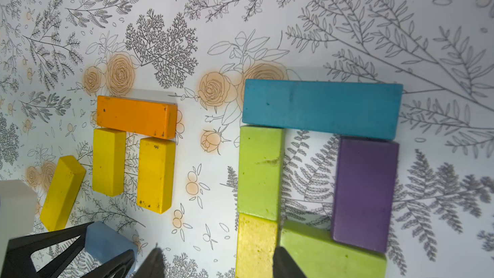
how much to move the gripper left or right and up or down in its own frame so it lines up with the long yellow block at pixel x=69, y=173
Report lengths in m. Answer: The sideways and vertical offset from the gripper's axis to the long yellow block at pixel x=69, y=173 is 0.164 m left and 0.064 m down.
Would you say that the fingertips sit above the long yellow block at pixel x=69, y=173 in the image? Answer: No.
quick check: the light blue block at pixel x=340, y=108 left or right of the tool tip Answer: I'm going with right.
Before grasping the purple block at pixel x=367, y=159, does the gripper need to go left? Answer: no
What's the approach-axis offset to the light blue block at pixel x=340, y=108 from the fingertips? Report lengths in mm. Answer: Close to 64 mm.
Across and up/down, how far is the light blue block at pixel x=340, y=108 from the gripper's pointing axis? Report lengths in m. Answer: In the end effector's frame, pointing the fingers straight at the light blue block at pixel x=340, y=108 calls for a shift of 0.074 m right and 0.039 m up.
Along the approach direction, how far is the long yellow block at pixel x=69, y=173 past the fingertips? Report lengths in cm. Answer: 14.2 cm ahead.
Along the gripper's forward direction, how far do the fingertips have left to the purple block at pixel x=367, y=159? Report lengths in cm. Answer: About 4.8 cm, forward only.
